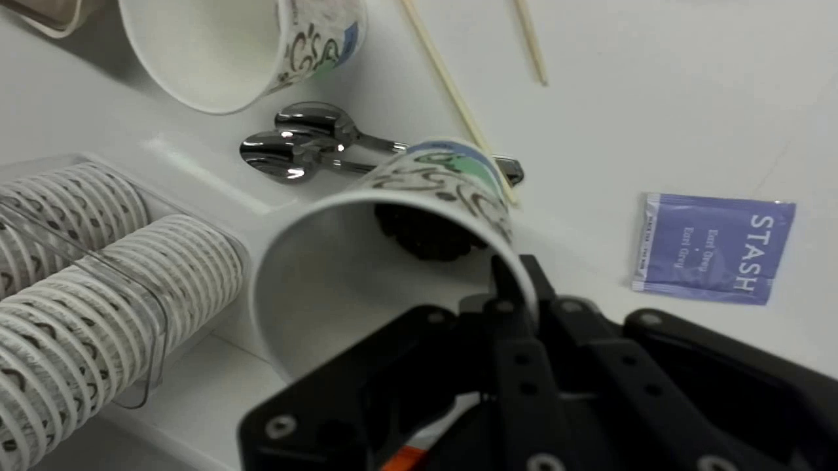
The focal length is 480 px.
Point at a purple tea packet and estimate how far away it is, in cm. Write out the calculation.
Pixel: (714, 237)
Edge pixels: (709, 299), (718, 198)
Size in pixels = √((718 − 709)² + (299 − 198)²) = 101 px
Physical size ≈ 6.5 cm
Distance from the camera = focal length × physical size ÷ size in pixels = 480 × 6.5 ÷ 101 = 30.9 cm
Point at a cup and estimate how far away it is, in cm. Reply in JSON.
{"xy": [225, 51], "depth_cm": 25.0}
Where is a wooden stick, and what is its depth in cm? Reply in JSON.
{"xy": [432, 51], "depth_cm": 29.7}
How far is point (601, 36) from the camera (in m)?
0.267
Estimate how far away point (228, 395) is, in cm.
40.5
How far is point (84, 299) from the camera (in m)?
0.297
